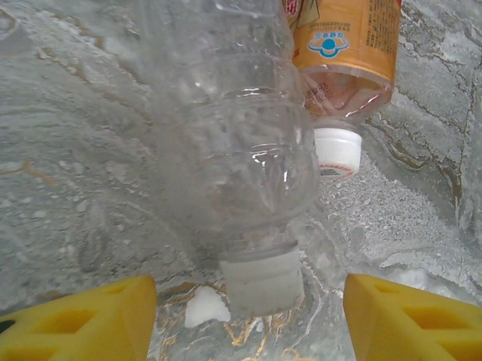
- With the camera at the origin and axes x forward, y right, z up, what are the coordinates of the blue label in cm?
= 12.7, 3.6, 5.9
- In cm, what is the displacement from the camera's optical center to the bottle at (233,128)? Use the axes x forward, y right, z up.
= 10.2, -0.4, 1.8
